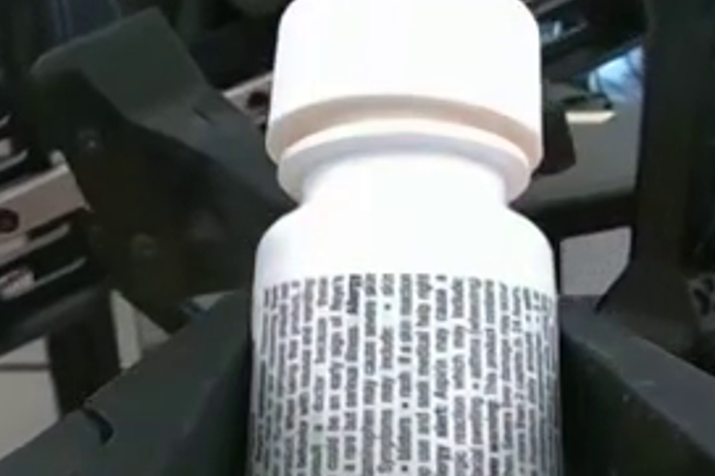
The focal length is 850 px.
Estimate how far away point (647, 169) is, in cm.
47.2
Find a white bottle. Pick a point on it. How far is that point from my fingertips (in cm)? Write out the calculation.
Where the fingertips would meet: pixel (404, 324), depth ≈ 10.9 cm
White bottle: pixel (408, 424), depth ≈ 8.4 cm
Forward = object depth - fingertip depth = 8.4 - 10.9 = -2.5 cm
Right of the fingertips ≈ -0.2 cm
Down from the fingertips ≈ 0.6 cm
Straight-line distance = √(forward² + right² + down²) = √((-2.5)² + (-0.2)² + 0.6²) = 2.6 cm
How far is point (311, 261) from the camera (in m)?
0.092
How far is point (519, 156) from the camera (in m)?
0.099
